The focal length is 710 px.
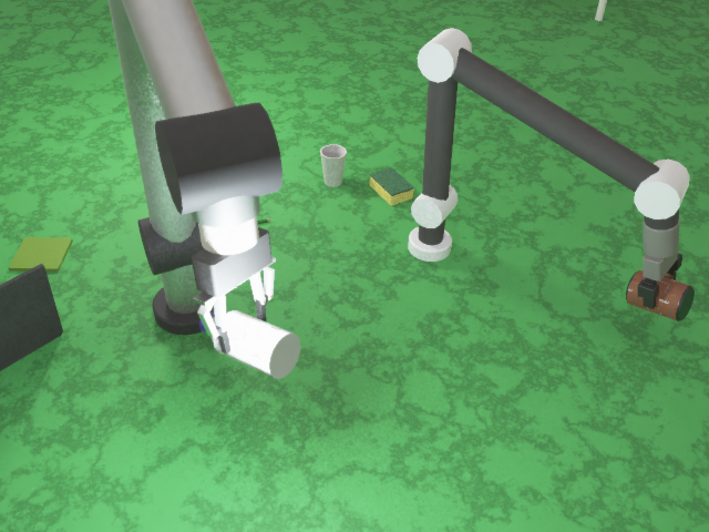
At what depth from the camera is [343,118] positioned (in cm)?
211.9

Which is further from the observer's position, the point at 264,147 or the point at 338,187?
the point at 338,187

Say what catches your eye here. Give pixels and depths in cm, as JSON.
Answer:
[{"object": "cup", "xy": [332, 164], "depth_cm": 179.4}, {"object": "tile", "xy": [41, 253], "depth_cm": 160.9}, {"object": "can", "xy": [667, 298], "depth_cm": 136.5}, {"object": "bottle", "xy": [259, 344], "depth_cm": 91.3}]

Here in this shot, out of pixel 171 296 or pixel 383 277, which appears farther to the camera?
pixel 383 277

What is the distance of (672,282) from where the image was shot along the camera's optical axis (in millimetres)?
1381

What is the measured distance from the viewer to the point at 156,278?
1569 millimetres

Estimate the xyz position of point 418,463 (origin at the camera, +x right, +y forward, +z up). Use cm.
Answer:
(11.0, 123.0, -34.3)

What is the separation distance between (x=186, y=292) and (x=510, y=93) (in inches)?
28.53

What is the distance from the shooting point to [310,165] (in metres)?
1.922

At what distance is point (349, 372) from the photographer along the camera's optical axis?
138.0 cm

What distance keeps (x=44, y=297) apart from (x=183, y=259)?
0.269m

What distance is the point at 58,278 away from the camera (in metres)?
1.561

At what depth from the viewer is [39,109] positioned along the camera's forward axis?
210.8 centimetres

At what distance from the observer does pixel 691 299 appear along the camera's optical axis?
4.558 feet

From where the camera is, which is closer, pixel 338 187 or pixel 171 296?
pixel 171 296

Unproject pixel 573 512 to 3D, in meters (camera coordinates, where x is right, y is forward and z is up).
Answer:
(0.361, 1.166, -0.407)

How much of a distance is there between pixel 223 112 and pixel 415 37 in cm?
191.9

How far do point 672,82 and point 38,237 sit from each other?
2.005 meters
